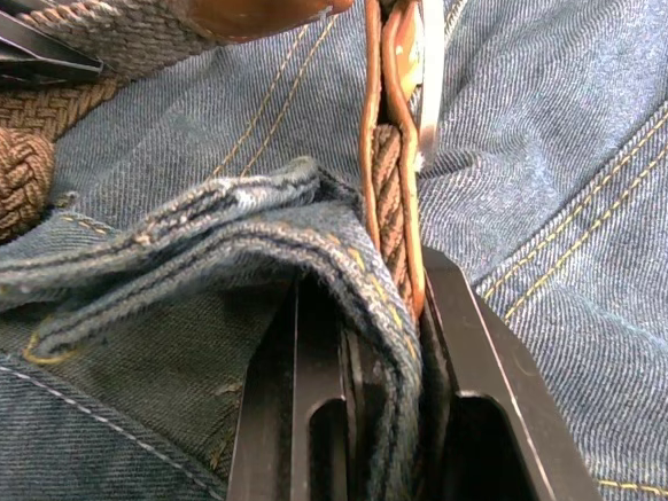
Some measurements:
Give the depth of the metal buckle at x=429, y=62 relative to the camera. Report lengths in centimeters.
~7.7 centimeters.
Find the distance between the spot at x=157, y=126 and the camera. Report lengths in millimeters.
~127 millimeters.
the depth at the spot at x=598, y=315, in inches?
~3.8 inches.
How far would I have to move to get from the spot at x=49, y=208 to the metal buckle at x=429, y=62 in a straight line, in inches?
~4.0 inches.
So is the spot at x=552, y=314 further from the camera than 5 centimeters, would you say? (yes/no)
Yes.
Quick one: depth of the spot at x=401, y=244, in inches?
~2.7 inches.
